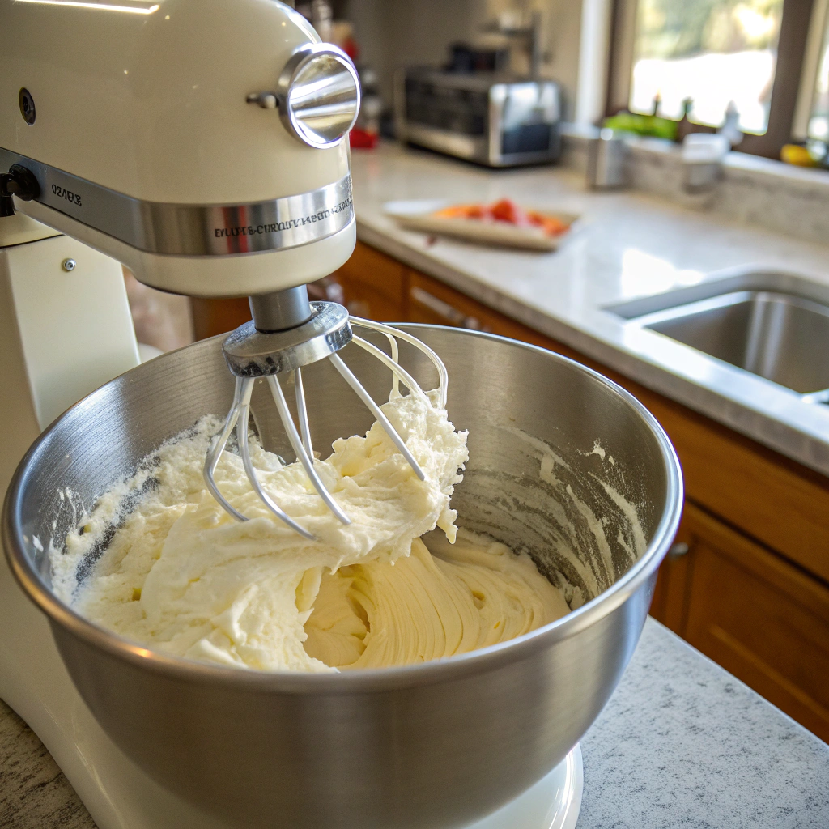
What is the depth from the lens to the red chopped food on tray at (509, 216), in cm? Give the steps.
Opposite edges: (444, 207), (568, 228)
Real size across the view ≈ 25.2 cm
Size in pixels = √((568 − 444)² + (228 − 207)²) = 126 px
Focal length ≈ 810 px
Depth = focal length × real size / size in pixels = 810 × 25.2 / 126 = 162.0 cm
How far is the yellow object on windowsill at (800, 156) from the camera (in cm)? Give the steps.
Opposite edges: (780, 152), (817, 160)
Real size across the view ≈ 7.8 cm
Size in pixels = √((817 − 780)² + (160 − 152)²) = 38 px
Depth = focal length × real size / size in pixels = 810 × 7.8 / 38 = 166.3 cm
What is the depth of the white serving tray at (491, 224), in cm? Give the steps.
Opposite edges: (385, 204), (568, 231)
Real size across the view ≈ 36.3 cm
Size in pixels = √((568 − 385)² + (231 − 204)²) = 185 px
Depth = focal length × real size / size in pixels = 810 × 36.3 / 185 = 158.9 cm
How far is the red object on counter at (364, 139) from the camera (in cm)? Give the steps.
Opposite edges: (349, 137), (379, 137)
Real size across the view ≈ 9.0 cm
Size in pixels = 379 − 349 = 30 px
Depth = focal length × real size / size in pixels = 810 × 9.0 / 30 = 243.0 cm
